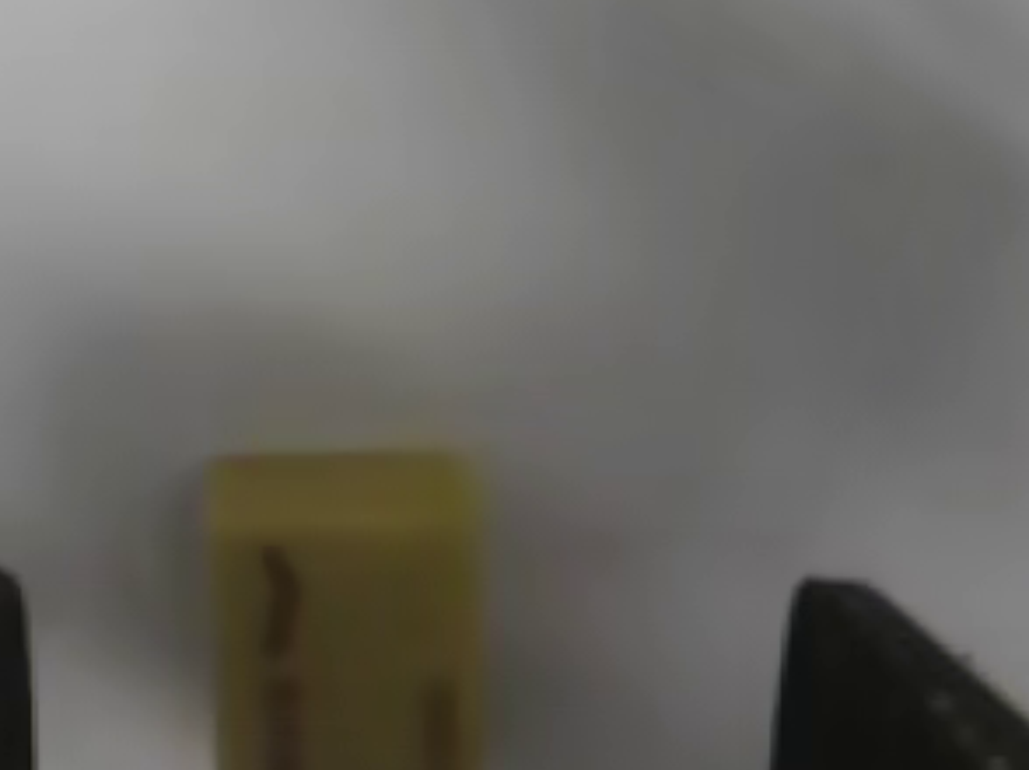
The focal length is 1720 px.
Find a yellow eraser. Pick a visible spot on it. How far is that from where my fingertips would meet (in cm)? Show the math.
Where the fingertips would meet: at (396, 700), depth ≈ 12.0 cm
Yellow eraser: at (344, 554), depth ≈ 13.1 cm
Ahead = object depth - fingertip depth = 13.1 - 12.0 = 1.1 cm
Right of the fingertips ≈ -0.4 cm
Down from the fingertips ≈ -0.8 cm
Straight-line distance = √(ahead² + right² + down²) = √(1.1² + (-0.4)² + (-0.8)²) = 1.4 cm
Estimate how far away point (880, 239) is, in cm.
14.0
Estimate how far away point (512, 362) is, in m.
0.14
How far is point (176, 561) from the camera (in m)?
0.14
